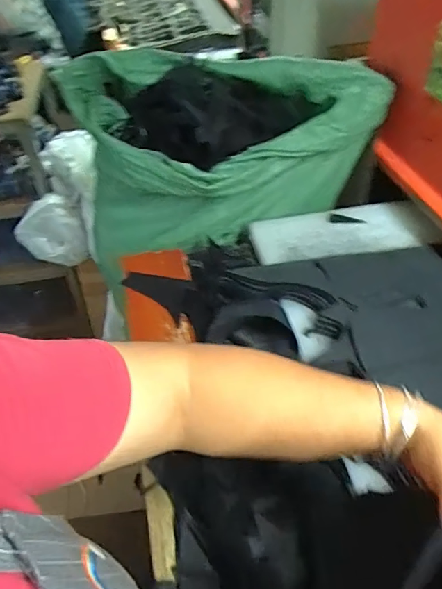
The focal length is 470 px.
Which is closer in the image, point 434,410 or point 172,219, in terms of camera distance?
point 434,410

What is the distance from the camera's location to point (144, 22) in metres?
1.661

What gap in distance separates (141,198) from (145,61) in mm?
249

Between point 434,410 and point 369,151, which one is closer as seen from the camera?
point 434,410

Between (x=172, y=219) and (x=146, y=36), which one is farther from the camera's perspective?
(x=146, y=36)

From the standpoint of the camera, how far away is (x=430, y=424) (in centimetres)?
35.8

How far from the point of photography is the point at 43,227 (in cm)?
138.8

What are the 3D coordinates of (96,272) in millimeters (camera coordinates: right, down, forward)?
(-418, -73, 1572)

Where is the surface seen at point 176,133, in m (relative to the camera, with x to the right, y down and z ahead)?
(-0.080, -0.286, 0.834)

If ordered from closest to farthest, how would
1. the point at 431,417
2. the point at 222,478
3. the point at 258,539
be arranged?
1. the point at 431,417
2. the point at 258,539
3. the point at 222,478

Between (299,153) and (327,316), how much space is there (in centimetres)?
32.7

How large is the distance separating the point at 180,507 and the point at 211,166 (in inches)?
21.50

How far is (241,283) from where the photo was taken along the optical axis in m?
0.756

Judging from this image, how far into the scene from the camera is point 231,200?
91.2 centimetres

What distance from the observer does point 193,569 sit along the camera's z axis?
452 millimetres

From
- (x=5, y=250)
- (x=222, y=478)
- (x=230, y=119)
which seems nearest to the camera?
(x=222, y=478)

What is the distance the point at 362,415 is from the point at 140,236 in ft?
2.332

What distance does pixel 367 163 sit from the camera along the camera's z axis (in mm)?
925

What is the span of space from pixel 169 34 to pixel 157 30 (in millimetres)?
84

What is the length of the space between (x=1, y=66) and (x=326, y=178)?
1.020m

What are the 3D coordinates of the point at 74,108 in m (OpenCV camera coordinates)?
(-0.246, -0.313, 0.785)

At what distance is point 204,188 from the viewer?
31.47 inches

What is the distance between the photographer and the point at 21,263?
160.2 centimetres
